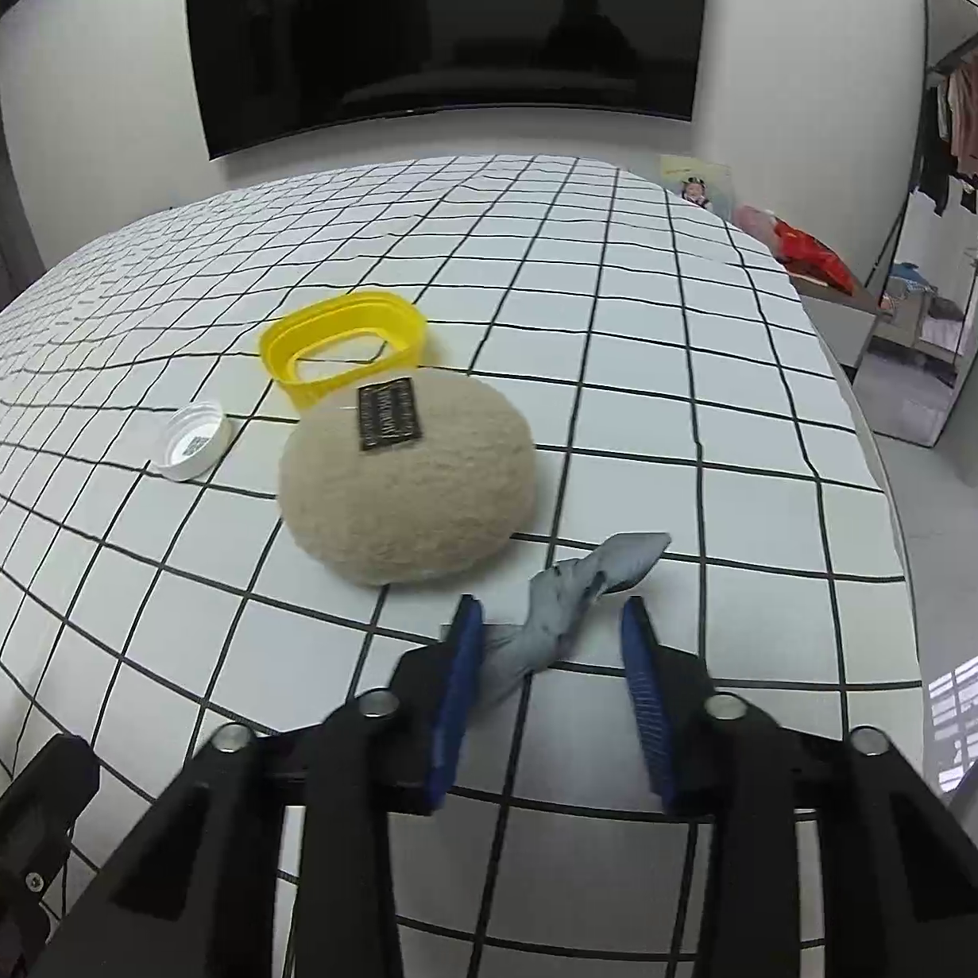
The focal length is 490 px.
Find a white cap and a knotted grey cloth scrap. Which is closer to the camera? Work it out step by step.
White cap: pixel (192, 440), depth ≈ 17.4 cm
Knotted grey cloth scrap: pixel (577, 595), depth ≈ 12.6 cm
Comparison: 12.6 < 17.4
Closer to the camera: knotted grey cloth scrap
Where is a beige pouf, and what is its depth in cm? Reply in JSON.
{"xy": [409, 481], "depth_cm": 11.6}
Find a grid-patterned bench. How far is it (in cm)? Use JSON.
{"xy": [706, 373], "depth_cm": 20.3}
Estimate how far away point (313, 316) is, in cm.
20.1
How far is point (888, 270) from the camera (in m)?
0.964
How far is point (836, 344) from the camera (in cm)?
111.3
